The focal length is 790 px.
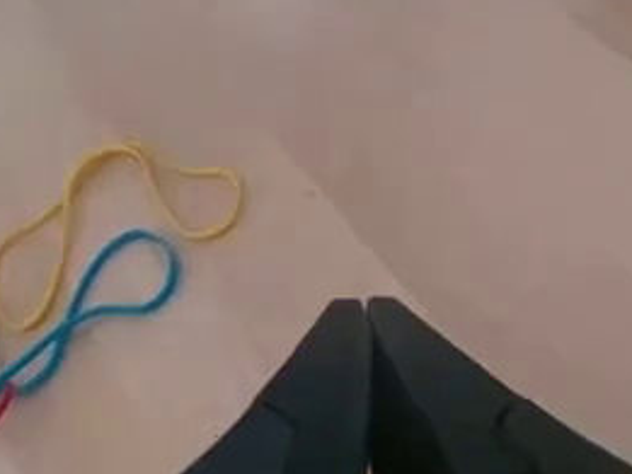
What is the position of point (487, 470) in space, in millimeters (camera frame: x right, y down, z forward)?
(14, 19, 64)

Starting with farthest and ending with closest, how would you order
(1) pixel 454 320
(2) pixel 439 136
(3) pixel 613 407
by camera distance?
(2) pixel 439 136, (1) pixel 454 320, (3) pixel 613 407

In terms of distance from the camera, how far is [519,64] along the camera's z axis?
0.801ft

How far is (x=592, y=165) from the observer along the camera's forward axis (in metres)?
0.221

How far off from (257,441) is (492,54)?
8.16 inches

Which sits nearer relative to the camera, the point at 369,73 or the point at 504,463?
the point at 504,463

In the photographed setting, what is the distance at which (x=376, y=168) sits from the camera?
0.824ft

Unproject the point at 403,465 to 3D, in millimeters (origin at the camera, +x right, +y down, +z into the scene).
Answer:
(9, 24, 85)

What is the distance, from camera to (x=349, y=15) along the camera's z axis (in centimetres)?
28.2

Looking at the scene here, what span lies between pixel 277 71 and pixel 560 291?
0.437 ft

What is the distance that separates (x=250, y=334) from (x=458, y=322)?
2.60 inches

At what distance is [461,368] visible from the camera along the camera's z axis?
0.082 m

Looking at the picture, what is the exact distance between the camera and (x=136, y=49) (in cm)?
32.7

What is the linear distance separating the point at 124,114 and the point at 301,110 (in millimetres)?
82

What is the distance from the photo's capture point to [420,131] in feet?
0.818

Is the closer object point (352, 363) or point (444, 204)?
point (352, 363)

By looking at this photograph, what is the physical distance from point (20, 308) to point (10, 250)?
0.093 feet

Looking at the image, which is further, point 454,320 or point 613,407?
point 454,320

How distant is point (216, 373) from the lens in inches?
9.71

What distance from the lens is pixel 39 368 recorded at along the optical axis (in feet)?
0.915

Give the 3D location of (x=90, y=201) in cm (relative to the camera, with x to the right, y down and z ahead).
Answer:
(-8.7, -1.4, 30.1)

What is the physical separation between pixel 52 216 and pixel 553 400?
202 mm

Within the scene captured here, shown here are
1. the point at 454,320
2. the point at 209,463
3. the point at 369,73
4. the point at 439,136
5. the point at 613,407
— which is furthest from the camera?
the point at 369,73
